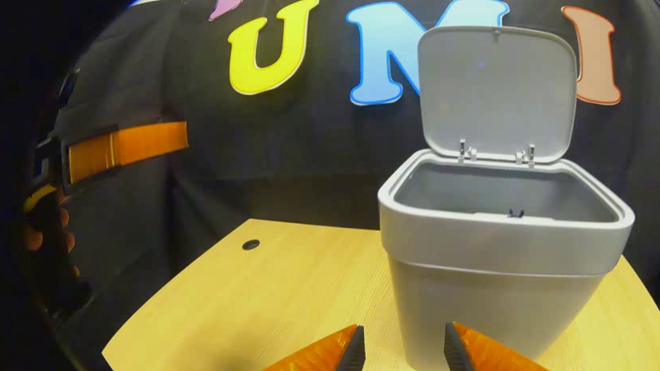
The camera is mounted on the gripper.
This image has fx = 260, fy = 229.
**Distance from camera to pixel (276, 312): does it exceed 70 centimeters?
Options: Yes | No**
No

